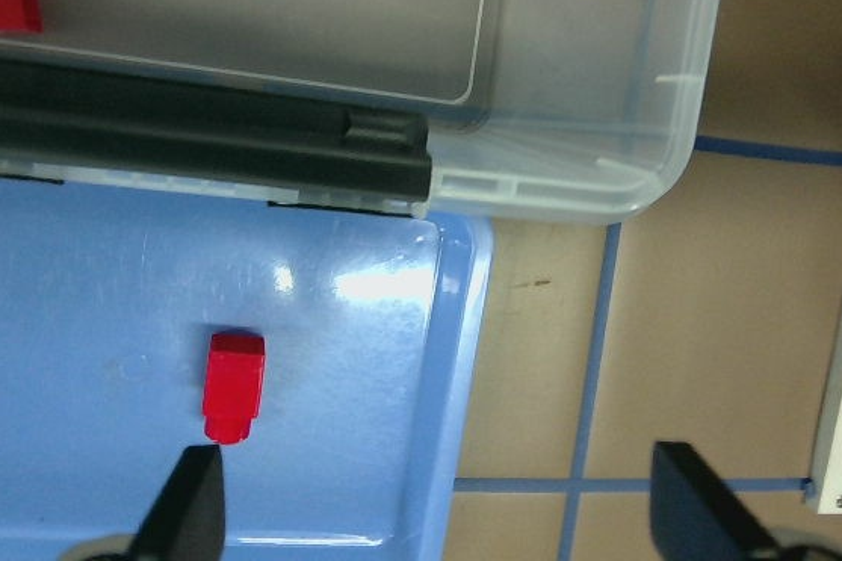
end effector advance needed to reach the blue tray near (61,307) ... 23.4 centimeters
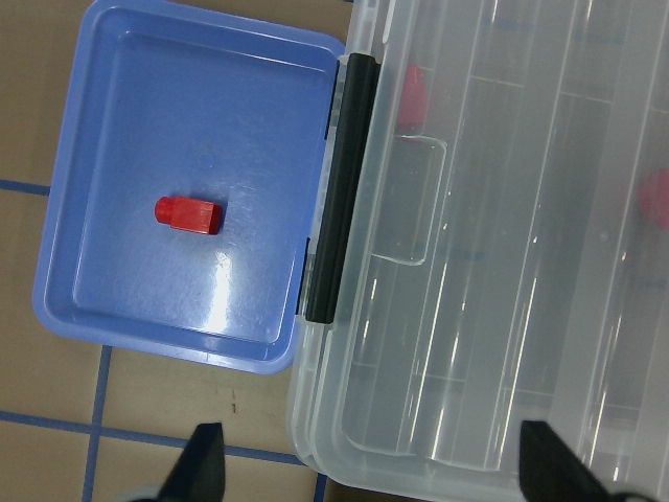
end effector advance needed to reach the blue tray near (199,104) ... 34.7 centimeters
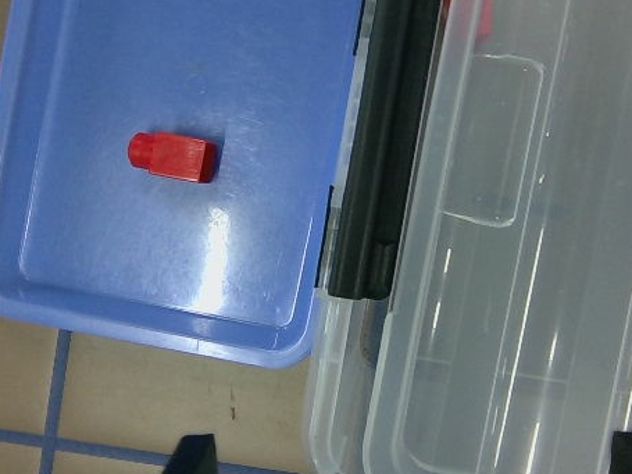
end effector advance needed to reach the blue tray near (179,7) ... 34.9 centimeters
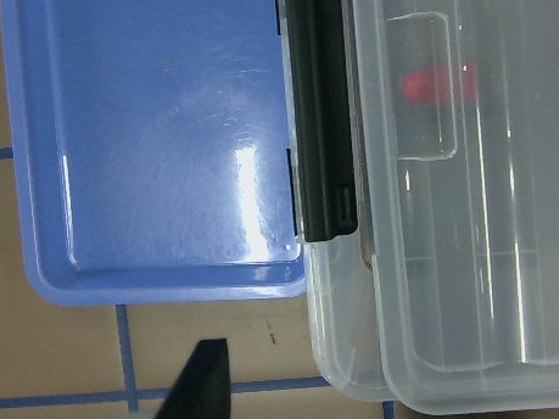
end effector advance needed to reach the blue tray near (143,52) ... 35.2 centimeters
